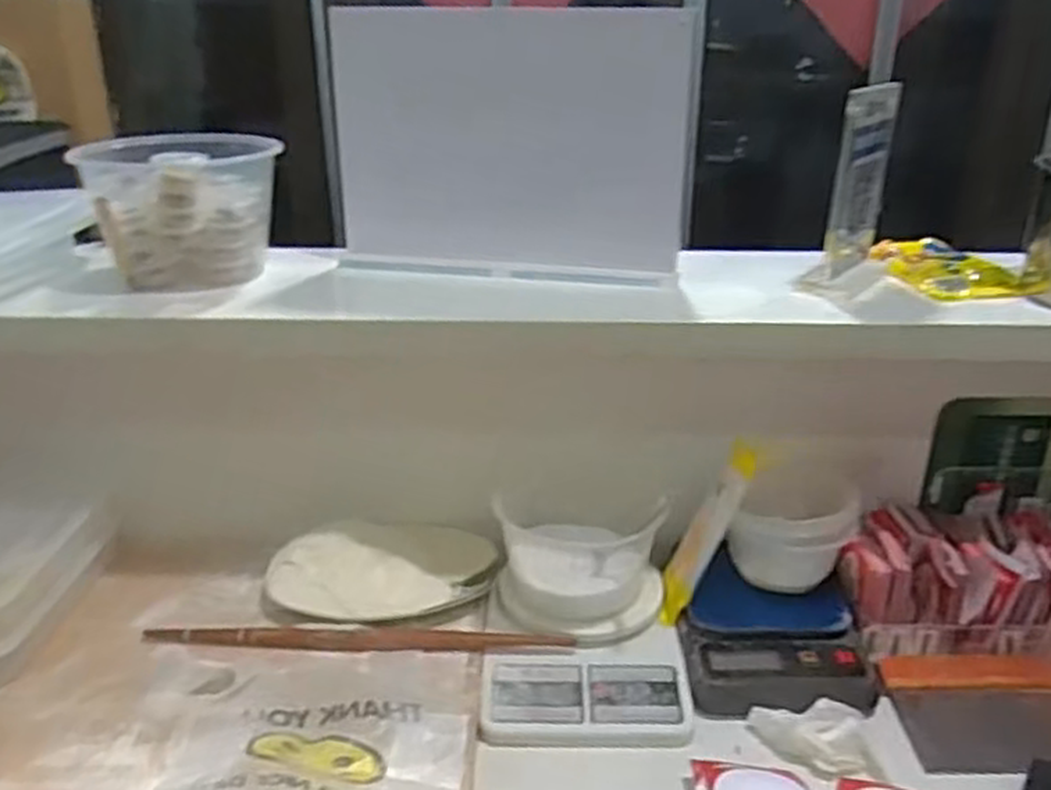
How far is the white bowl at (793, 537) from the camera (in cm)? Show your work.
Edges: (728, 529), (859, 528)
Real size ≈ 11.6 cm
Size in the image = √((859 - 728)² + (529 - 528)²) = 131 px
Focal length ≈ 890 px
Distance from the camera = focal length × real size / size in the image = 890 × 11.6 / 131 = 78.8 cm
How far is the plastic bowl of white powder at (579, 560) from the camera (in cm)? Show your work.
Edges: (492, 509), (669, 509)
Real size ≈ 15.2 cm
Size in the image = 669 - 492 = 177 px
Distance from the camera = focal length × real size / size in the image = 890 × 15.2 / 177 = 76.4 cm
